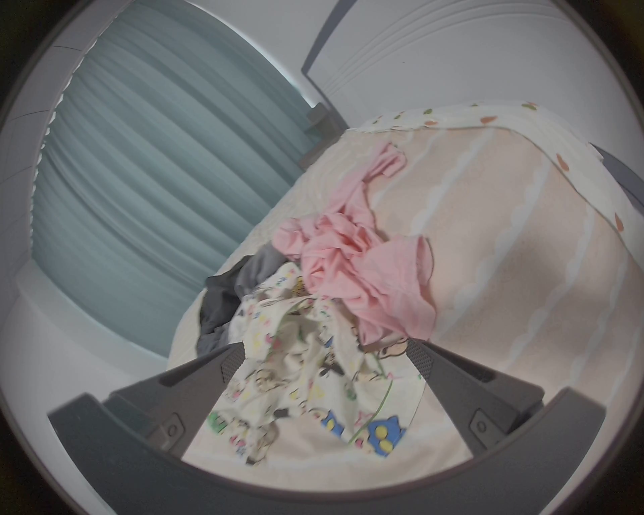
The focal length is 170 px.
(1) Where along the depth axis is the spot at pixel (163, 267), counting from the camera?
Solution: The depth is 118.7 cm.
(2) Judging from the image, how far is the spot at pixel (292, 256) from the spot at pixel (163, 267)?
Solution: Looks like 159.0 cm.
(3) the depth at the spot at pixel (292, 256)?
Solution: Depth: 32.3 cm.
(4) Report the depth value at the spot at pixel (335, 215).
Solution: Estimated at 22.1 cm.
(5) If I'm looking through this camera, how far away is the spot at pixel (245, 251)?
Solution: The spot at pixel (245, 251) sits about 81.0 cm away.
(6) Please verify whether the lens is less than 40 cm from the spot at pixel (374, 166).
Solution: yes
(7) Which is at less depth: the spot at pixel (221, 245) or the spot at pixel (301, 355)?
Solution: the spot at pixel (301, 355)
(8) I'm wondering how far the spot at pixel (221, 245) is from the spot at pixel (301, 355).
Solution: Straight line: 134.1 cm.
